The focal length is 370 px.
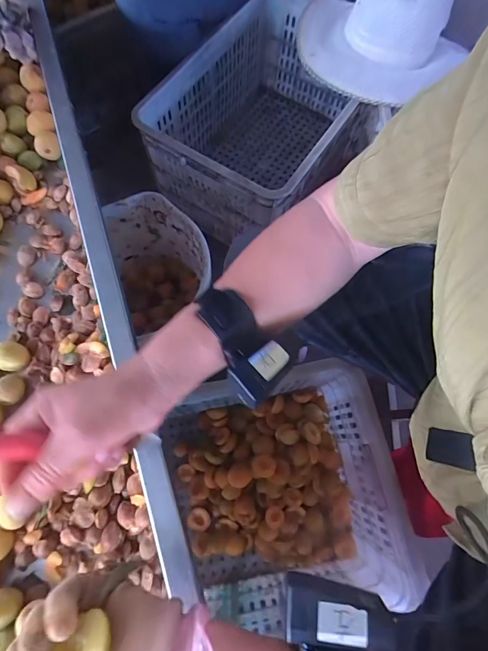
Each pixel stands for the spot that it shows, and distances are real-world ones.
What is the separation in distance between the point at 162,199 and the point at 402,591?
73.9 cm

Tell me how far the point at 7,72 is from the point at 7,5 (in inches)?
3.57

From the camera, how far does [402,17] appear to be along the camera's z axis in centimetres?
70.4

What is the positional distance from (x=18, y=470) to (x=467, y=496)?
377mm

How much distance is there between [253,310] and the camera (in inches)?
11.88

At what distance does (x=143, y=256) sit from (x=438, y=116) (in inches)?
27.14

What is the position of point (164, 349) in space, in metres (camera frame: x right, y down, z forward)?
(-0.061, 0.018, 0.279)

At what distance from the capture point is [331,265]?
1.061 feet

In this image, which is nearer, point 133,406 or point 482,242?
point 482,242

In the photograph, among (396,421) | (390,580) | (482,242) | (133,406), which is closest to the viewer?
(482,242)

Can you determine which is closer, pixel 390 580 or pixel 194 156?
pixel 390 580

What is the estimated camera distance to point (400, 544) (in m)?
0.53

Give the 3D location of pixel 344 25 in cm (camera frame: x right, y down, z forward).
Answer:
(22.3, -66.9, 81.2)

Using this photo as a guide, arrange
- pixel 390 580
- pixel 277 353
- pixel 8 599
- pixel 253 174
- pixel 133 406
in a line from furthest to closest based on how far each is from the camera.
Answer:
pixel 253 174 > pixel 390 580 > pixel 8 599 > pixel 277 353 > pixel 133 406

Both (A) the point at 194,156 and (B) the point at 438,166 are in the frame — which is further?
(A) the point at 194,156

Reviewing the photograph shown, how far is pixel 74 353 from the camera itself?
0.42 metres

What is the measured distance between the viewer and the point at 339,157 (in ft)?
3.21

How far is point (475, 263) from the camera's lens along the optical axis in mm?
220

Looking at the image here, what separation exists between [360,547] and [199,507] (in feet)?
1.00

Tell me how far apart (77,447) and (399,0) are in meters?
0.92

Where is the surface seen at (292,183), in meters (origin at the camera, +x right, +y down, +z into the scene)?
(0.089, -0.267, 0.689)

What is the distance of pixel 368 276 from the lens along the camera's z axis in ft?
1.24

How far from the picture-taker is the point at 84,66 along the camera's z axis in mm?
879
